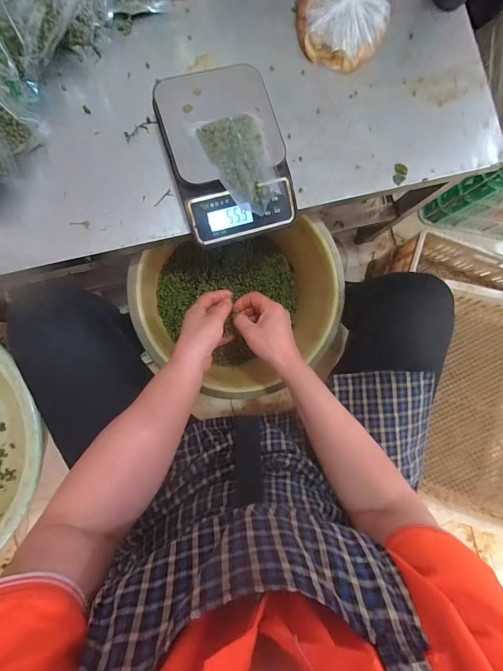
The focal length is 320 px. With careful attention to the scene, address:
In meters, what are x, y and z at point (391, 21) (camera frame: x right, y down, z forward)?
(0.225, -0.508, 0.517)

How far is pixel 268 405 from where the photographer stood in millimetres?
898

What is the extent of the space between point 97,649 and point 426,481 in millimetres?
762

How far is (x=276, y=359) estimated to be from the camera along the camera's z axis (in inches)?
16.89

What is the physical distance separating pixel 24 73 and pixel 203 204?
0.963 ft

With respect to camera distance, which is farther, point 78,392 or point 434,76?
point 434,76

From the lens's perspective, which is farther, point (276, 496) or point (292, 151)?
point (292, 151)

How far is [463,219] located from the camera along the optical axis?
3.222 ft

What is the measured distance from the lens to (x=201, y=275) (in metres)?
0.649

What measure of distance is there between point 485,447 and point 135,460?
81.8 centimetres

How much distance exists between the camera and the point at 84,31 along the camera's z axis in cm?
44.2

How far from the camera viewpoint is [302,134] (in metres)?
0.490

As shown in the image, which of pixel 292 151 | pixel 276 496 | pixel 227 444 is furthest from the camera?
pixel 292 151

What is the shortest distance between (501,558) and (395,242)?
3.417ft

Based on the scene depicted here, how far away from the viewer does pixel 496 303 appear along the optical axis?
0.659 m

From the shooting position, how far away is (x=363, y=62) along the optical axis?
0.504 meters

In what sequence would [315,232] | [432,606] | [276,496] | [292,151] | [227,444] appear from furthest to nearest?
[315,232] → [292,151] → [227,444] → [276,496] → [432,606]

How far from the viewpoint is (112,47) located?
46.5 centimetres

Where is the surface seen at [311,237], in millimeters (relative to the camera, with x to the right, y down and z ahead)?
(110, -179, 584)

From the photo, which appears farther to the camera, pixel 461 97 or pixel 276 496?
pixel 461 97

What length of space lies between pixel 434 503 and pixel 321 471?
1.231 ft

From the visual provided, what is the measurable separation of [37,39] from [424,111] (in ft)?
1.862

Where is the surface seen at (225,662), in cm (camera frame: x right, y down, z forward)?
(-1.3, 16.1, 15.8)
